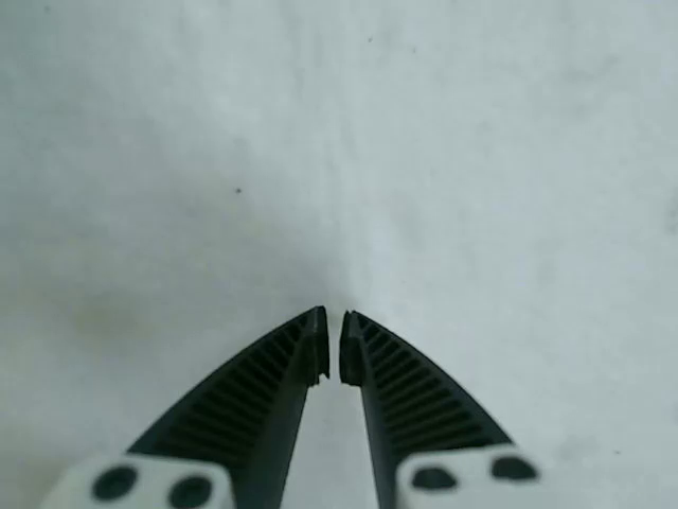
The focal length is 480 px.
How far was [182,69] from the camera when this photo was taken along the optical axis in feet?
0.36

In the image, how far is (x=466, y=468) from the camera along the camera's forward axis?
7.3cm

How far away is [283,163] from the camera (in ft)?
0.39

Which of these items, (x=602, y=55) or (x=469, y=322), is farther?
(x=469, y=322)

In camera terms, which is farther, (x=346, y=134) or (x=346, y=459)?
(x=346, y=459)

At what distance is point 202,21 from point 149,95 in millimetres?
21

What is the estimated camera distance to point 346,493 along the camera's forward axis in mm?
150

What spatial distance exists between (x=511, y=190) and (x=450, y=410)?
6.1 cm

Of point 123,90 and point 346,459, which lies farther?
point 346,459

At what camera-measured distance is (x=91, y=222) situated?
12.1cm

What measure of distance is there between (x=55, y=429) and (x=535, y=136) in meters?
0.15

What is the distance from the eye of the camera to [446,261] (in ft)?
0.42

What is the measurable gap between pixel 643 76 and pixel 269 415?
116mm

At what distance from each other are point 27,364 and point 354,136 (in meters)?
0.11

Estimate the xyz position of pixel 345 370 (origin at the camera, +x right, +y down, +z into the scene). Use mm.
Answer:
(-1, 28, 116)

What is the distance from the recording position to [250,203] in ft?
0.40

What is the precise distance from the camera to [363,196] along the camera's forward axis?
0.400ft

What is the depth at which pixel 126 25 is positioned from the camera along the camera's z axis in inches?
4.26

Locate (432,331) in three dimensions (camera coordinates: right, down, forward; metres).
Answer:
(0.024, 0.022, 0.135)

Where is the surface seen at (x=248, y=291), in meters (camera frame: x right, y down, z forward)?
(-0.027, 0.010, 0.129)

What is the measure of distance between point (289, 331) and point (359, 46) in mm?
69
